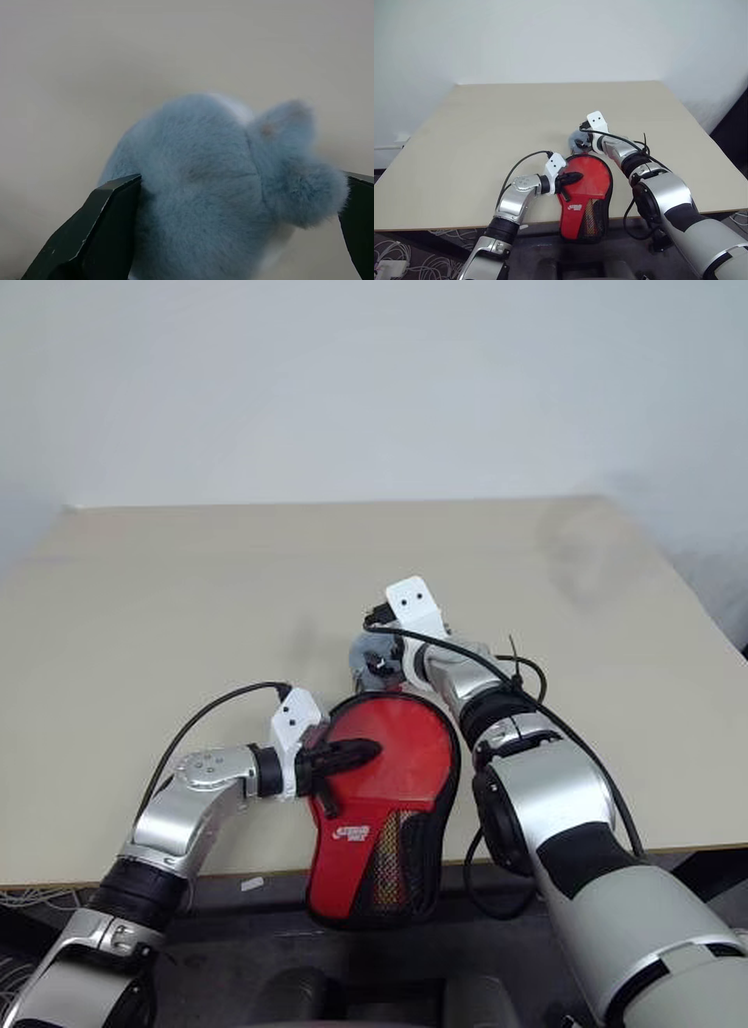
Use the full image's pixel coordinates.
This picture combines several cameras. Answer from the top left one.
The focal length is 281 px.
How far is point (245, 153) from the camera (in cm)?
8.4
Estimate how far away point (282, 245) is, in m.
0.093
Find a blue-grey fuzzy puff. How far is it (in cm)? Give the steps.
Location: (215, 195)
Edges: (135, 240), (313, 122)
Size in pixels = sqrt((313 - 135)^2 + (240 - 122)^2) = 214 px
Physical size: about 6.6 cm
Depth = focal length * physical size / size in pixels = 281 * 6.6 / 214 = 8.7 cm
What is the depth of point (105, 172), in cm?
10.7
